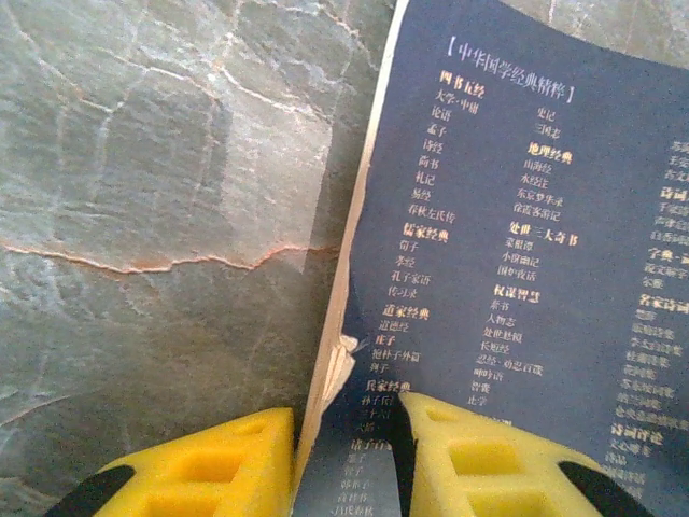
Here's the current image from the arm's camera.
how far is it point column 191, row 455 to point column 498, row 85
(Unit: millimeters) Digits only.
91
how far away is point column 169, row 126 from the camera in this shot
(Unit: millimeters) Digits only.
72
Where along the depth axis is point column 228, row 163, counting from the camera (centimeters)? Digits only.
7.7
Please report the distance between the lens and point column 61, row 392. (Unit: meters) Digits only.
0.074
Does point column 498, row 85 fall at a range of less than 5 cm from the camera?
no
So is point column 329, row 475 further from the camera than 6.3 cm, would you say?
yes
